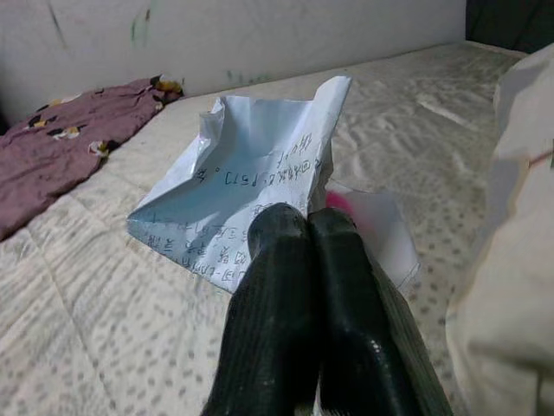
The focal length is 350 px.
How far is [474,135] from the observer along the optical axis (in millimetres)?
572

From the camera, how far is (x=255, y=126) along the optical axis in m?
0.144

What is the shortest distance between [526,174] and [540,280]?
91 mm

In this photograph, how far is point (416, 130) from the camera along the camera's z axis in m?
0.633

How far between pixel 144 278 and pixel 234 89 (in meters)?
1.017

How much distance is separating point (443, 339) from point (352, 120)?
554 millimetres

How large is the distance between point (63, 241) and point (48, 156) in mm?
506

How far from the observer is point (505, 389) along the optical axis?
0.204 m

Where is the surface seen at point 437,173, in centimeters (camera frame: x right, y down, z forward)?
(22.4, -4.6, 49.1)

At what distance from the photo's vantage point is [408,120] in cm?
67.7

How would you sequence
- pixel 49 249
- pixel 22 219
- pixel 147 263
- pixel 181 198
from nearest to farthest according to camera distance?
1. pixel 181 198
2. pixel 147 263
3. pixel 49 249
4. pixel 22 219

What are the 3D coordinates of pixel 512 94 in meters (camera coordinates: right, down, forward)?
(0.289, -0.137, 0.431)

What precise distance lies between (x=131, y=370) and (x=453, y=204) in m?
0.380

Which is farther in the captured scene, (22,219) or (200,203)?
(22,219)

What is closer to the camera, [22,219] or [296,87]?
[22,219]

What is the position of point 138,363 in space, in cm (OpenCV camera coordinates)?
(-11.8, 13.4, 30.4)

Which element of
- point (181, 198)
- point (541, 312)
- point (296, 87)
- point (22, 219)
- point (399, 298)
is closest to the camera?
point (399, 298)

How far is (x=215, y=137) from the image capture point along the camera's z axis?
143mm

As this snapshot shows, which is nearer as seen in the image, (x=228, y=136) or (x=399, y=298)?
(x=399, y=298)

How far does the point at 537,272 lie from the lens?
0.641 ft

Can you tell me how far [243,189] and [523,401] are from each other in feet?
0.647

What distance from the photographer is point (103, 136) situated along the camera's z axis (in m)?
0.963

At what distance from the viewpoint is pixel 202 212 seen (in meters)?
0.142
